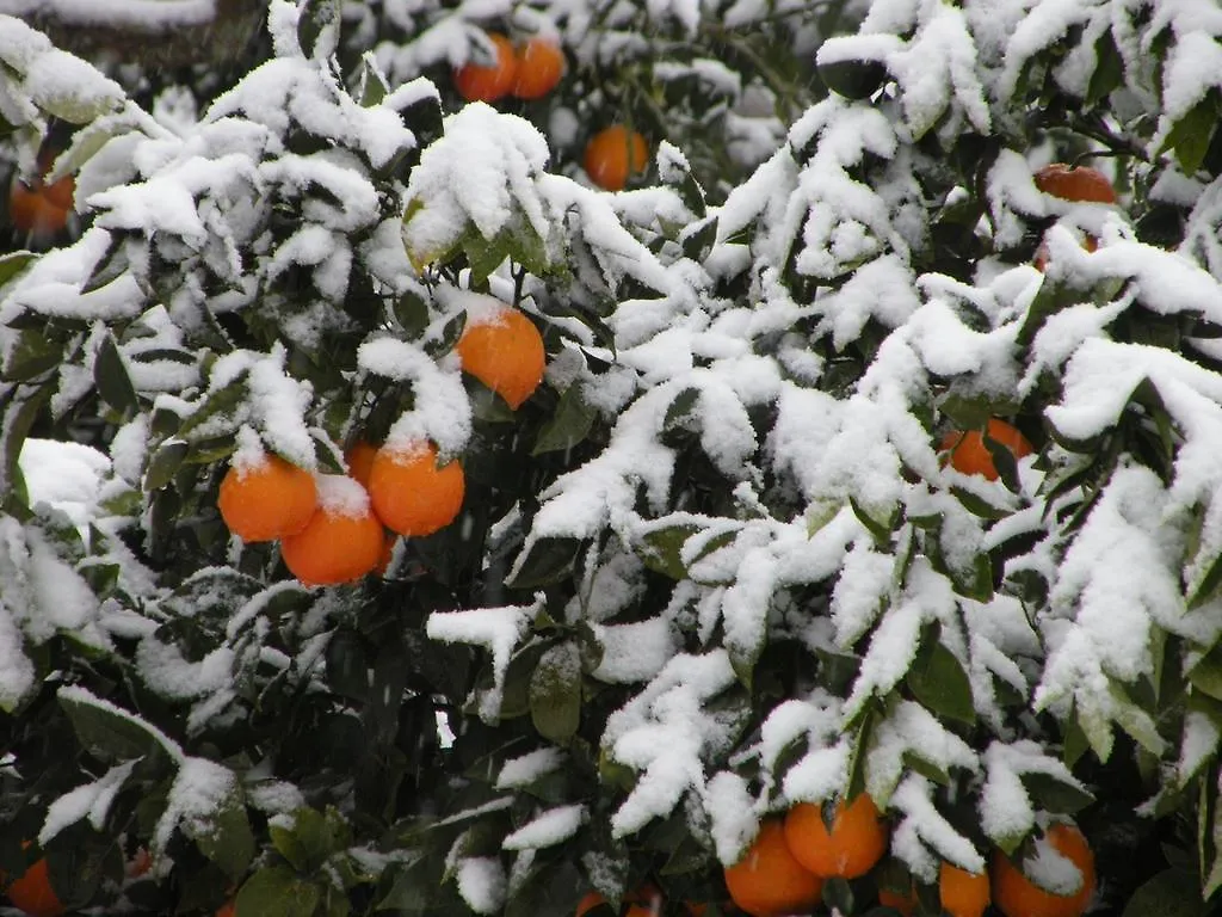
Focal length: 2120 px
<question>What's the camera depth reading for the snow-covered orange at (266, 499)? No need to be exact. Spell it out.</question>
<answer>Five feet</answer>
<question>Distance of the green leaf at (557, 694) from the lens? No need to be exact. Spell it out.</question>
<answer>Five feet</answer>
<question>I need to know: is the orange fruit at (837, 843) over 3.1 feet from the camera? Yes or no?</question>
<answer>Yes</answer>
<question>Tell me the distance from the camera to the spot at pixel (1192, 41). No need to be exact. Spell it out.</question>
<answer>Five feet</answer>
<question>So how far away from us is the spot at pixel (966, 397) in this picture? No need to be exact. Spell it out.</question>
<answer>Five feet</answer>
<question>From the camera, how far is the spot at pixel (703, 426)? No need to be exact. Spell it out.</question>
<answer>Five feet</answer>
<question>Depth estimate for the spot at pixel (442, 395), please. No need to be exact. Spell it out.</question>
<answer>Five feet</answer>
